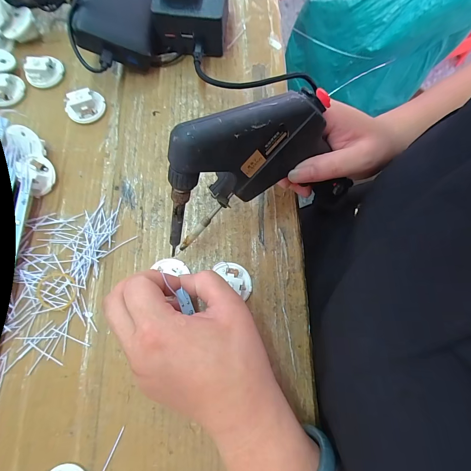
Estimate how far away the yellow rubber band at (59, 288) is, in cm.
23.3
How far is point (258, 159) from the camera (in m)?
0.175
